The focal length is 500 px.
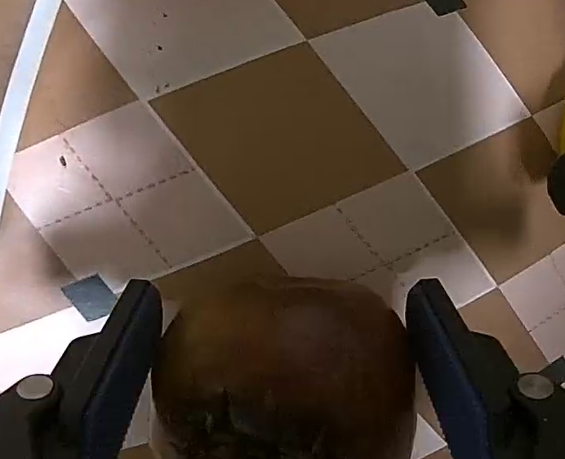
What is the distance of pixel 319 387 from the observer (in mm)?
88

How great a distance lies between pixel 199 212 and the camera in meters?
0.14

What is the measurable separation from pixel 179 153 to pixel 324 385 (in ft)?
0.27

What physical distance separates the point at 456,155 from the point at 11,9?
14.9 cm

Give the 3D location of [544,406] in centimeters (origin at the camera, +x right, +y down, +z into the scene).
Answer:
(4.1, 2.9, 6.8)

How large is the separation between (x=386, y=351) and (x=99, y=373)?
55 millimetres

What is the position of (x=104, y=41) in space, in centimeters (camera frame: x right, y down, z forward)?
(-5.3, -5.4, 13.4)

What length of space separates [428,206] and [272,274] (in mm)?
53

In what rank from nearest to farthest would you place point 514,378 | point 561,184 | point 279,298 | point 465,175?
point 514,378
point 279,298
point 561,184
point 465,175

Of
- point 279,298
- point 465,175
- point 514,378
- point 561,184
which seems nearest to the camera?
point 514,378

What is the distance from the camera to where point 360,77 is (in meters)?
0.15

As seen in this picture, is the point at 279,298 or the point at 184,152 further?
the point at 184,152

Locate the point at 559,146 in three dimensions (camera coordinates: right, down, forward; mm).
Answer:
(99, -26, 157)

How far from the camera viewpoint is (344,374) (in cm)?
9.0

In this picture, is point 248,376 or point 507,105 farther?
point 507,105

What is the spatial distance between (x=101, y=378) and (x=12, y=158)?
8.6 centimetres

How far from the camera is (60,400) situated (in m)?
0.07

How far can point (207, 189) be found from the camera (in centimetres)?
14.3

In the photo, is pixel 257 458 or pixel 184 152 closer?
pixel 257 458

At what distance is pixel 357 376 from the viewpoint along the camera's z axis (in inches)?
3.59

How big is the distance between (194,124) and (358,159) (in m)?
0.05

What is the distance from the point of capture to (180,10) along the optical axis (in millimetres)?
136

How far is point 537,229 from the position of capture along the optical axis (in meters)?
0.16
